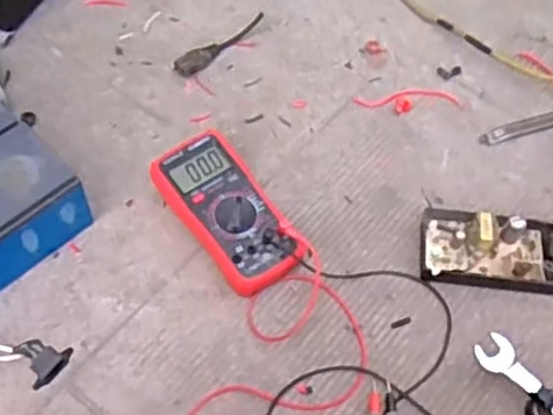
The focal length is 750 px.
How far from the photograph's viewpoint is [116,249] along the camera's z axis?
827 millimetres

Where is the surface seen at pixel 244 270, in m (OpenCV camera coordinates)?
(-0.033, 0.065, 0.779)

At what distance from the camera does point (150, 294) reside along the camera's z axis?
0.799 meters

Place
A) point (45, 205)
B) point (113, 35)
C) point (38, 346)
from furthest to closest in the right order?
point (113, 35) → point (45, 205) → point (38, 346)

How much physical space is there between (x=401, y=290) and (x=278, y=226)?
15.0 cm

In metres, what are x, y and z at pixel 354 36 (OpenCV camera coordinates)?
(0.103, -0.226, 1.004)

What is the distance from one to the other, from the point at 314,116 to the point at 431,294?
0.881ft

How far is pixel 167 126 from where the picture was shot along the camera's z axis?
3.013 feet

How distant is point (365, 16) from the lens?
1023mm

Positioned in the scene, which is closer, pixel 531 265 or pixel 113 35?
pixel 531 265

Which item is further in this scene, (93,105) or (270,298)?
(93,105)

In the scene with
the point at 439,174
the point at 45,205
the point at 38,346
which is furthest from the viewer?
the point at 439,174

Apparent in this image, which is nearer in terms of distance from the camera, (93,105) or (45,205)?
(45,205)

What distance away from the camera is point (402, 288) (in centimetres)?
81.3

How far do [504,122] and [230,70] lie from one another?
0.345 m

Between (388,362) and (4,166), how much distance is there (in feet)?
1.460

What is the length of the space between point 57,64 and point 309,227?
1.322 feet

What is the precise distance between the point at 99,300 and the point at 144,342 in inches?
2.72

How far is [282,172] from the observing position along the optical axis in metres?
0.888

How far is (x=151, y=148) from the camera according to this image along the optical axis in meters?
0.905

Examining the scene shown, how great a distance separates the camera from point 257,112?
0.932m

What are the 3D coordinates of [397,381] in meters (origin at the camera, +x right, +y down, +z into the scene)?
(0.121, 0.175, 0.761)

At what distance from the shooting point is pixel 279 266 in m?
0.785
